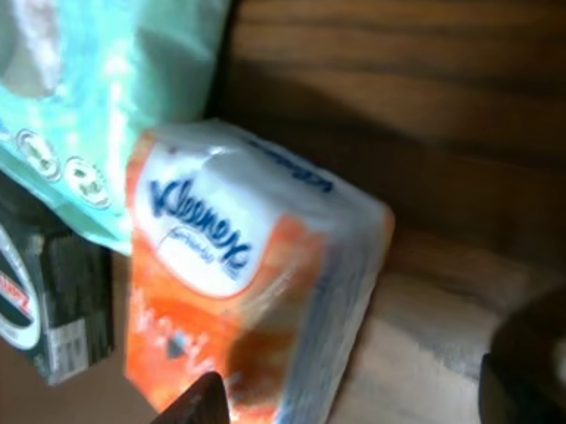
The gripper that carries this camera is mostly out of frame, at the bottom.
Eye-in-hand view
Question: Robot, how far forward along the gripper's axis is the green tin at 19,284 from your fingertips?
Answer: 6.3 centimeters

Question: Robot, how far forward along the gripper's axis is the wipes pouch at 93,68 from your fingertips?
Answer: 3.1 centimeters

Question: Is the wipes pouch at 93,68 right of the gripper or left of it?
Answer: left

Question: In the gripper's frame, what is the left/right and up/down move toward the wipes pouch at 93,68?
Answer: 5.1 centimeters to the left and 6.1 centimeters up

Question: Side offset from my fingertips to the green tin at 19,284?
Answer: 10.7 centimeters to the left

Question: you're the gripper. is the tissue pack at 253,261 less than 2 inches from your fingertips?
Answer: yes

